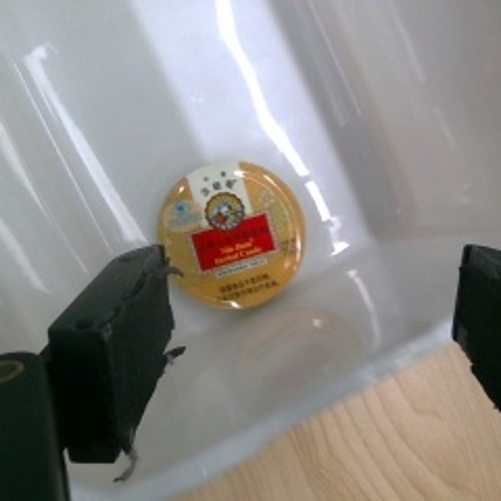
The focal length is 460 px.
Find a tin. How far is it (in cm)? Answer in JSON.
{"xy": [232, 232], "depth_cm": 21.5}
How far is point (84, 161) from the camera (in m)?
0.228
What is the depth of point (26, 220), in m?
0.226
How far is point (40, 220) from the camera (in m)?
0.227
